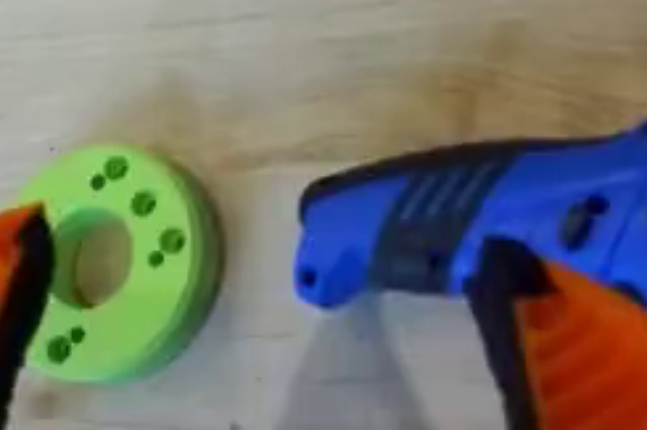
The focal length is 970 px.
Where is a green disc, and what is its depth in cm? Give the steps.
Location: (109, 341)
Edge pixels: (119, 148), (126, 377)
Apparent span = sqrt((126 - 119)^2 + (377 - 148)^2) = 229 px
Real span ≈ 8.5 cm
Depth = focal length * real span / apparent span = 970 * 8.5 / 229 = 36.0 cm
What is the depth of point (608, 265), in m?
0.263
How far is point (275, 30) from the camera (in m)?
0.367
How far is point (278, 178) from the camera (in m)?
0.350
